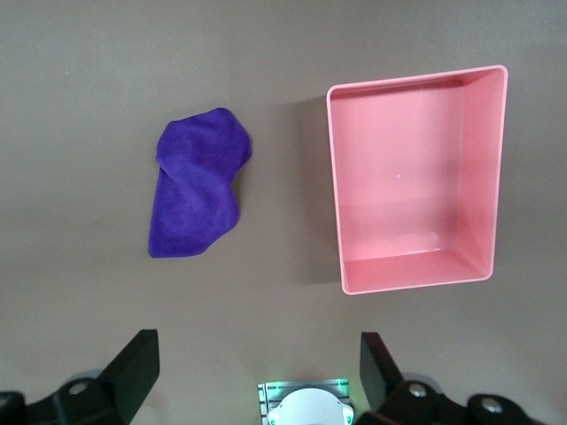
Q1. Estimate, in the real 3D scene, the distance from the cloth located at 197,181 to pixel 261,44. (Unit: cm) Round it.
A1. 24 cm.

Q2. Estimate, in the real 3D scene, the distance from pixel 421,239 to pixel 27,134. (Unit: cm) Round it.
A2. 71 cm.

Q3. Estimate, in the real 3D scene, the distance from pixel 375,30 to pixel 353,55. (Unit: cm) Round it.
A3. 5 cm.

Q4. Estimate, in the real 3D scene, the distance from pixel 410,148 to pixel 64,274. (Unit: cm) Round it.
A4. 68 cm.

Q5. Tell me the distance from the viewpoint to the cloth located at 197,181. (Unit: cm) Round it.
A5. 57 cm.

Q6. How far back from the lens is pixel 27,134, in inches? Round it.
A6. 23 in.

